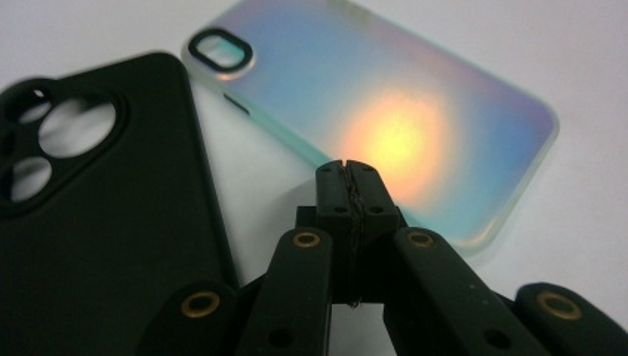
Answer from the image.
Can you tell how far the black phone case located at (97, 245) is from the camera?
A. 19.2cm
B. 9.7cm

B. 9.7cm

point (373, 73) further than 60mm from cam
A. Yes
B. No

A. Yes

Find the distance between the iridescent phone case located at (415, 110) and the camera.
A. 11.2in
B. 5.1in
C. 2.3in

B. 5.1in

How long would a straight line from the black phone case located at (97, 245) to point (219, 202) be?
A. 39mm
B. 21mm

A. 39mm

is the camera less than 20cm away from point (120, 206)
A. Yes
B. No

A. Yes

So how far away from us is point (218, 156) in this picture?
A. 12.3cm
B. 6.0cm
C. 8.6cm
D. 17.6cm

A. 12.3cm

